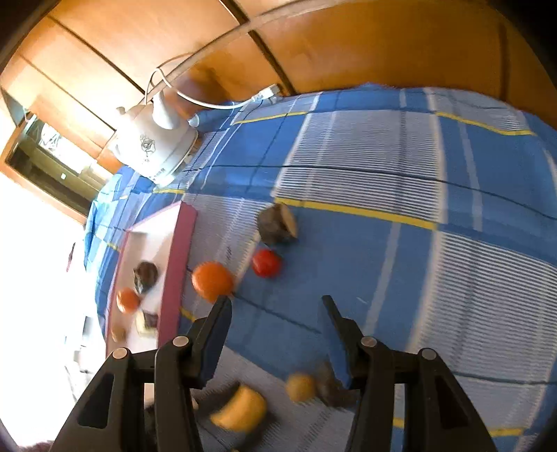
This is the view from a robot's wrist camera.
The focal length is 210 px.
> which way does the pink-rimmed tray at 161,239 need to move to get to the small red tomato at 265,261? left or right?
right
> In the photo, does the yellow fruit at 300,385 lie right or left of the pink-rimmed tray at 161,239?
right
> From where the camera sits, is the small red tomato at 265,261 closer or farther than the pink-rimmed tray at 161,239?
closer
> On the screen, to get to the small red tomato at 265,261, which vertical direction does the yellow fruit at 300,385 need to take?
up
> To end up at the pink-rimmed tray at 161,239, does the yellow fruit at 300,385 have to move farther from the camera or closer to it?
farther
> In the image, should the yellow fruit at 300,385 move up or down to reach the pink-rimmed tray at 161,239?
up
